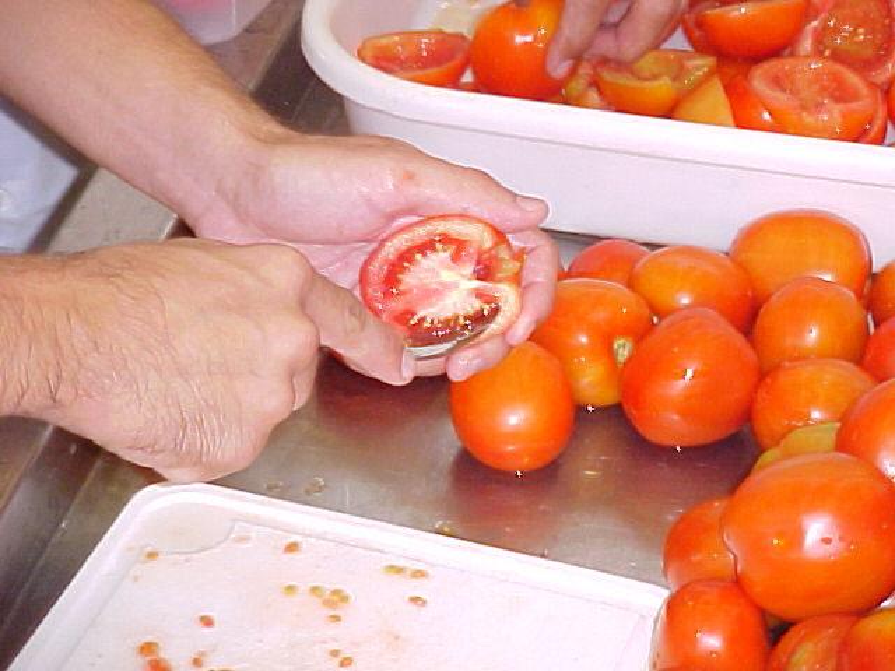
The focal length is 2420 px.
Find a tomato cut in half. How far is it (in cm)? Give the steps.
Location: (444, 280)
Opposite edges: (361, 283), (518, 278)
Apparent span = √((518 − 361)² + (283 − 278)²) = 157 px
Real span ≈ 7.0 cm
Depth = focal length × real span / apparent span = 2420 × 7.0 / 157 = 107.9 cm
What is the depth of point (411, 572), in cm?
106.2
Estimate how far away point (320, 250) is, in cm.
112.3
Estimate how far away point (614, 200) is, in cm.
122.9
